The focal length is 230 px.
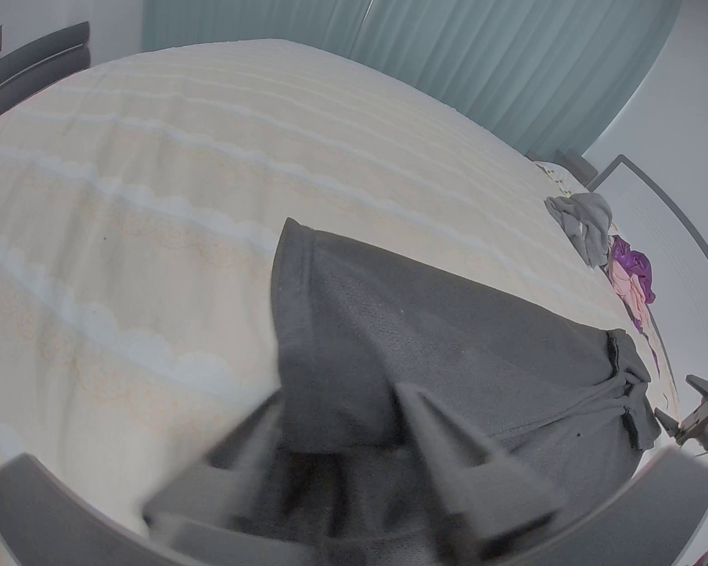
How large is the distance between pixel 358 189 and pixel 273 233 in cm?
8.6

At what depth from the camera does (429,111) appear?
1.788ft

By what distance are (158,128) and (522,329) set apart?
1.175 feet

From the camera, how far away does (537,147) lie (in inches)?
47.85

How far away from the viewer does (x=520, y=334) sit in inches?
6.76

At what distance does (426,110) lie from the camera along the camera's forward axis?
21.01 inches

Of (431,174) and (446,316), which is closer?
(446,316)

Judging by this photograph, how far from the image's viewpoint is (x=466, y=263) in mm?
184

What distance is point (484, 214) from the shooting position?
0.835ft

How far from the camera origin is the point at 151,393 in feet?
0.216

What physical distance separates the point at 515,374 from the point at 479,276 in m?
0.083

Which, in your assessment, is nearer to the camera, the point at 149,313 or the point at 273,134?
the point at 149,313

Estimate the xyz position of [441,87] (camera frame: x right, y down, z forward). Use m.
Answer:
(0.524, -1.140, 1.054)

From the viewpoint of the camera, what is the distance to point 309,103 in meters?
0.255

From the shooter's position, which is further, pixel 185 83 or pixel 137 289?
pixel 185 83

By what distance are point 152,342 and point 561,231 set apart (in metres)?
0.656

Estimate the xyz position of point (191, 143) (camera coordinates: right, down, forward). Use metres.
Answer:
(-0.127, -0.108, 0.140)

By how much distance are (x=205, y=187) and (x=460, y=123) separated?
849 millimetres

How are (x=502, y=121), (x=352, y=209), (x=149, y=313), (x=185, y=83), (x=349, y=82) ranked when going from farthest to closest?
(x=502, y=121) > (x=349, y=82) > (x=185, y=83) > (x=352, y=209) > (x=149, y=313)

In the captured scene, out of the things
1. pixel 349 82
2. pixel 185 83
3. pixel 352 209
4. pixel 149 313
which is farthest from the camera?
pixel 349 82

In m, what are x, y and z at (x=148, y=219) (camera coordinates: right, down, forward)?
(-0.114, -0.034, 0.100)

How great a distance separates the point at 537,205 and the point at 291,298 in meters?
0.561

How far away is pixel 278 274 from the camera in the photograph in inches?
4.62
